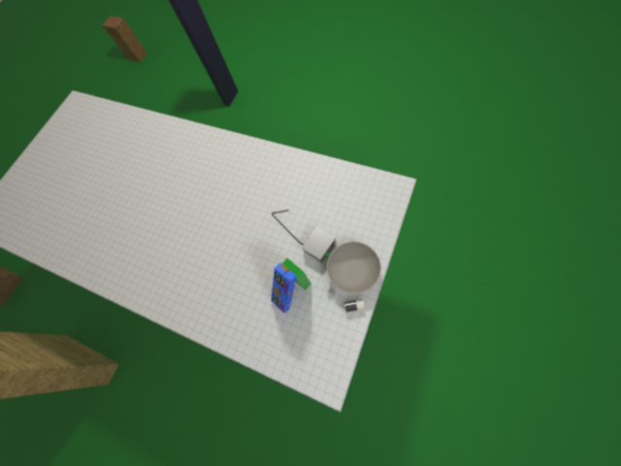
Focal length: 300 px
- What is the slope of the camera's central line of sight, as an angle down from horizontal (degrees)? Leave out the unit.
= 67
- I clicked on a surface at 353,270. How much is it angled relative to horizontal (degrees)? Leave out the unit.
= 0
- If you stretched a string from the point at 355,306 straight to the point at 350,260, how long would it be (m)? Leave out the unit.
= 0.162
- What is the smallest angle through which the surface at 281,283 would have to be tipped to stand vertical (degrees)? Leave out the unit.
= 25
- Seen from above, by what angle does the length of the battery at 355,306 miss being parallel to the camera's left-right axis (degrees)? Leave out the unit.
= 10
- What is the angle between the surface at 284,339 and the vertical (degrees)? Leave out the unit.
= 90
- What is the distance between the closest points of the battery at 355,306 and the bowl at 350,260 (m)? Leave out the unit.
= 0.025
